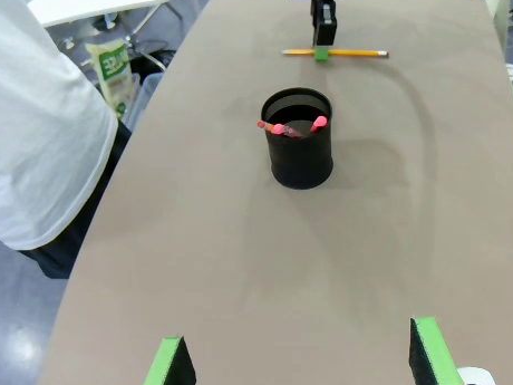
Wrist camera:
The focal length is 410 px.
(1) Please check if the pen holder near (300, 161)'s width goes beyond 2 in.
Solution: Yes
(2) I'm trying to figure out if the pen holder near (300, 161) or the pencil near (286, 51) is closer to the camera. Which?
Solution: pen holder
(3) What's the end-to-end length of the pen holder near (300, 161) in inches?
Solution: 5.0
